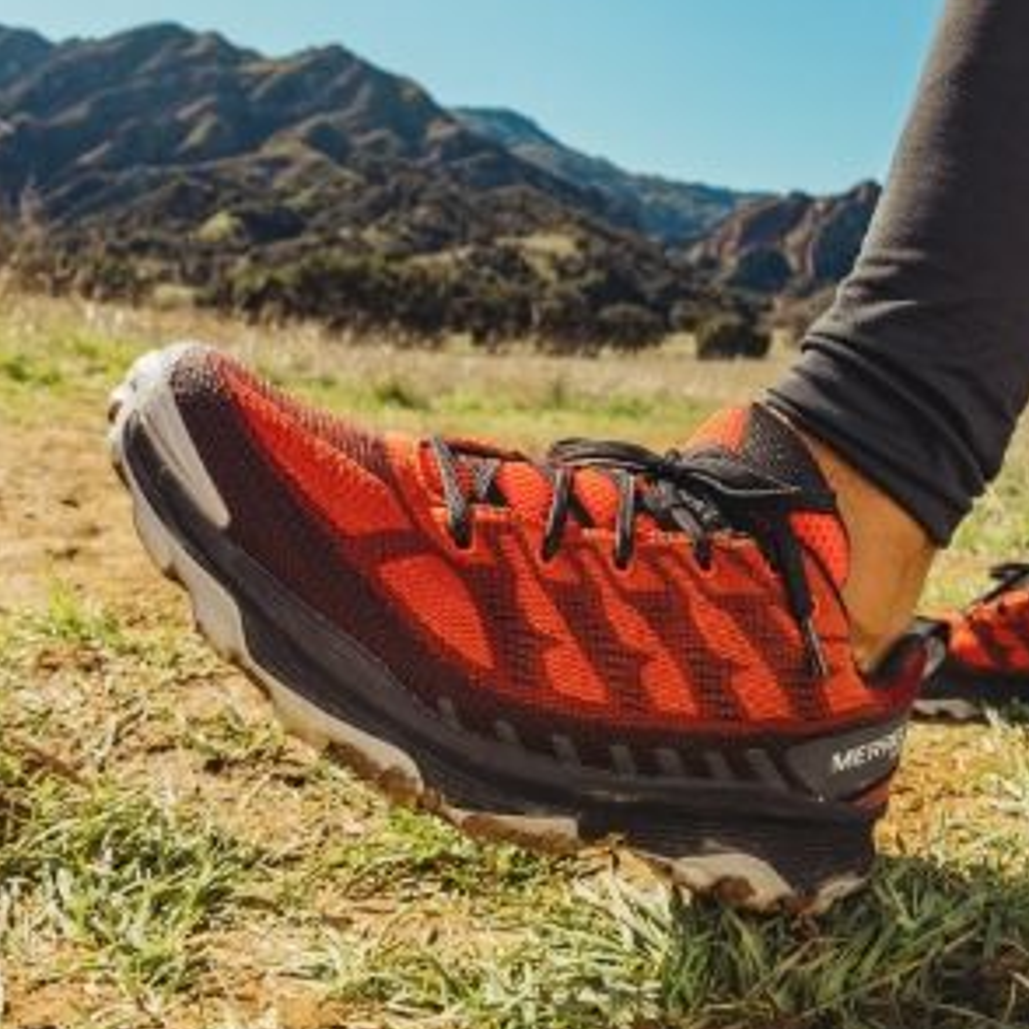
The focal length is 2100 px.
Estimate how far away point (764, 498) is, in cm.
69.7
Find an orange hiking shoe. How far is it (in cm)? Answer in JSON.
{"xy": [540, 621], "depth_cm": 68.6}
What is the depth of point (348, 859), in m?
0.788
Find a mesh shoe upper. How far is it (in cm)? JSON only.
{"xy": [544, 575], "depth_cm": 69.3}
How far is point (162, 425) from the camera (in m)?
0.656
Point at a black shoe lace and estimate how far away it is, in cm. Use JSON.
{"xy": [663, 498], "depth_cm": 71.4}
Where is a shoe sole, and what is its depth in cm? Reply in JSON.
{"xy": [397, 768], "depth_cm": 65.2}
